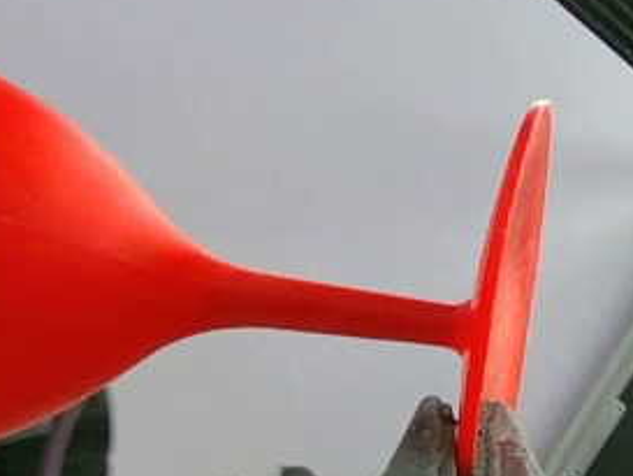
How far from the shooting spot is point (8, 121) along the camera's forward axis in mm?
151

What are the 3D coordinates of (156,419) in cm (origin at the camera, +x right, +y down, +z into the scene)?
(-14.9, 17.2, 88.2)

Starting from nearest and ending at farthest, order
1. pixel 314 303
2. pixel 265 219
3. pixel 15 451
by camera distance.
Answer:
pixel 314 303 → pixel 15 451 → pixel 265 219

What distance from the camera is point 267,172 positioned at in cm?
88.3

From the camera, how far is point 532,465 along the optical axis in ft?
0.354

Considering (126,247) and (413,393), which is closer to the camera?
(126,247)

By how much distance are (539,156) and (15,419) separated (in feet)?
0.320

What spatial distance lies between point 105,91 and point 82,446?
43.5cm

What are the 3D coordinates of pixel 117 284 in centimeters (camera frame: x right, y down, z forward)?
(-3.0, 0.7, 14.6)

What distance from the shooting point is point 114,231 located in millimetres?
148

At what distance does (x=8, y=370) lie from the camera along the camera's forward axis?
0.476 ft

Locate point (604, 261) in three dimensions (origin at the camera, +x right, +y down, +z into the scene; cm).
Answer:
(32.5, 2.5, 99.5)

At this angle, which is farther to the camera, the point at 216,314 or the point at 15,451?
the point at 15,451

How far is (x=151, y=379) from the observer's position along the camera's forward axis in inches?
34.50

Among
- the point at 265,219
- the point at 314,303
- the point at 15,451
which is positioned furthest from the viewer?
the point at 265,219

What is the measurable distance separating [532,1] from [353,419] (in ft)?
1.542

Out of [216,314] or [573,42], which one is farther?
[573,42]

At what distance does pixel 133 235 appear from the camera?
0.492 feet

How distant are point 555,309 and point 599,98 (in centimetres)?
23.7

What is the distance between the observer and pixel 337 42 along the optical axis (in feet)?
2.901

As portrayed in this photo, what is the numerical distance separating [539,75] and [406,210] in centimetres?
20.2

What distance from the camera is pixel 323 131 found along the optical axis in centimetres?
89.1

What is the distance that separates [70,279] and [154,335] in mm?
16
